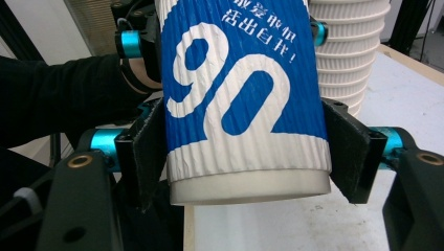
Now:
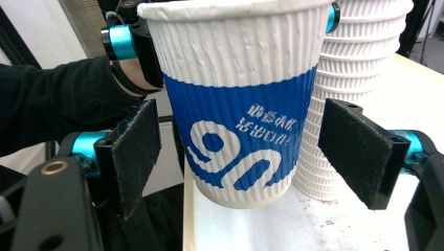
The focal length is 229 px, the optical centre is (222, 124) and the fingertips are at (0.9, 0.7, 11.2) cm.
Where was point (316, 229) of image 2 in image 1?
[306, 213]
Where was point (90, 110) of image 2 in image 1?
[98, 104]
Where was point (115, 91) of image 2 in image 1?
[123, 88]
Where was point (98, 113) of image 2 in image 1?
[106, 107]
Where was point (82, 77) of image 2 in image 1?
[92, 74]
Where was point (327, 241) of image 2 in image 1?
[315, 223]
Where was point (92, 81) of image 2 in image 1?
[102, 77]
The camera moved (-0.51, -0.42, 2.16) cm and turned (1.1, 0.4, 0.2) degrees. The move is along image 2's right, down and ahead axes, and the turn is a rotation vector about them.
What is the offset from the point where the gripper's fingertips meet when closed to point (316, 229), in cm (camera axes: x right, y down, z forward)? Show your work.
Match in image 1: (306, 213)
Lens distortion: small
With the camera's turn undone = (306, 213) rotated by (-1.1, -0.4, -0.2) degrees = (305, 218)
Shift in x = 305 - 316 = -11 px
Pixels from centre = 305 - 222 = 83 px
Depth = (focal length * move right - pixels from centre * move ahead) / shift = (229 * (-0.51) - 83 * 2.16) / (-11) = (-116.79 - 179.28) / (-11) = -296.07 / (-11) = 26.9 cm
Right of the camera ~ 11.2 cm
Down from the camera ~ 12.4 cm
From the fingertips = (right, down, depth) - fingertips = (11.2, 12.4, 26.9) - (0.9, 0.7, 11.2) = (10.3, 11.7, 15.7) cm
If I closed now, would that point be between the fingertips? no
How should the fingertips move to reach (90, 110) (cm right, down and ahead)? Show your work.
Match in image 1: (98, 104)
Lens distortion: small
With the camera's turn undone = (98, 104) rotated by (-1.1, -0.4, -0.2) degrees = (96, 109)
Shift in x = 96 - 90 = 6 px, too small to triangulate
Estimated depth ~ 29.0 cm
Right of the camera ~ -16.8 cm
Down from the camera ~ -1.9 cm
From the fingertips = (right, down, depth) - fingertips = (-16.8, -1.9, 29.0) - (0.9, 0.7, 11.2) = (-17.7, -2.6, 17.8) cm
If I closed now, would that point be between the fingertips? no
